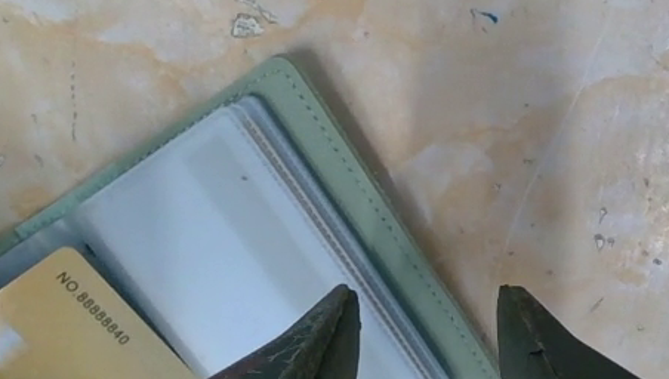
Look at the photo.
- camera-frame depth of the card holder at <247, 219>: 16.8 centimetres.
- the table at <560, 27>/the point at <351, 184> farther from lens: The point at <351, 184>.
